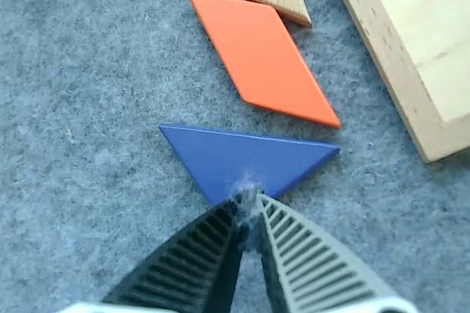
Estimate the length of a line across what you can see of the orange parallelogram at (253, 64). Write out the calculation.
Physical size ≈ 2.5 cm
Edge pixels: (231, 78), (293, 42)
Size in pixels = √((293 - 231)² + (78 - 42)²) = 72 px
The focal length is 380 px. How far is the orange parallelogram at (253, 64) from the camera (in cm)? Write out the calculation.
Depth = focal length × physical size / size in pixels = 380 × 2.5 / 72 = 13.2 cm
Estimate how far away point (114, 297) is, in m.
0.08
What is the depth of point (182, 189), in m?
0.15
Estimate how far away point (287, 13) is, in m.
0.14
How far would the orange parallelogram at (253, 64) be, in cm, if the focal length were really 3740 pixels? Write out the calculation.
Depth = focal length × physical size / size in pixels = 3740 × 2.5 / 72 = 129.9 cm
